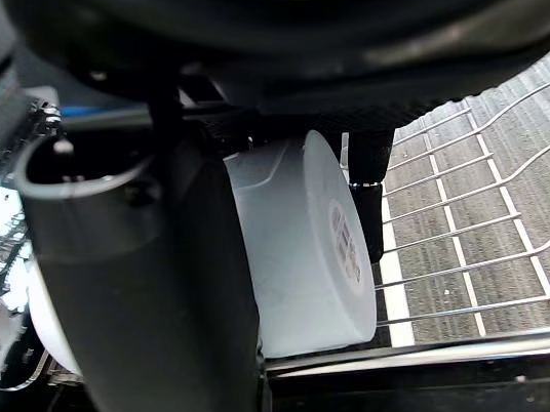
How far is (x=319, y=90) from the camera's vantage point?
58 millimetres

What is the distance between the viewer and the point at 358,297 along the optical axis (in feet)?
0.292

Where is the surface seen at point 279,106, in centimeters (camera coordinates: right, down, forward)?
(0.1, -2.0, 6.2)

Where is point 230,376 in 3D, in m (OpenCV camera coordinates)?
(-0.009, 0.035, 0.062)

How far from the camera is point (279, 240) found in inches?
3.14

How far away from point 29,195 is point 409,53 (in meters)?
0.060

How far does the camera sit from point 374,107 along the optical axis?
3.17 inches

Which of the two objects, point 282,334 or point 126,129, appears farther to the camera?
point 282,334

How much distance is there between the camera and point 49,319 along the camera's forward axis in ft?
0.316

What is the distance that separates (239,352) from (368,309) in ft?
0.150

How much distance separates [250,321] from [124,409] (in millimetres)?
29

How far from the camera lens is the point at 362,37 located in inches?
1.92

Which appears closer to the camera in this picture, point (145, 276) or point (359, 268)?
point (145, 276)

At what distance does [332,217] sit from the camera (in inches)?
3.53

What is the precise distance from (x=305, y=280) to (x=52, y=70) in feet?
0.209

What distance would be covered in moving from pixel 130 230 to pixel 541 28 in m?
0.073

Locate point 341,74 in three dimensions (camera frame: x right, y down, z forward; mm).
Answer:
(11, -23, 54)

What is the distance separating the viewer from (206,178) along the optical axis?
0.060 metres

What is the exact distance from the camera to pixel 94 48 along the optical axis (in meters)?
0.047

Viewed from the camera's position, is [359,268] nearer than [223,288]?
No

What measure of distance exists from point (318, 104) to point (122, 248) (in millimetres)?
43
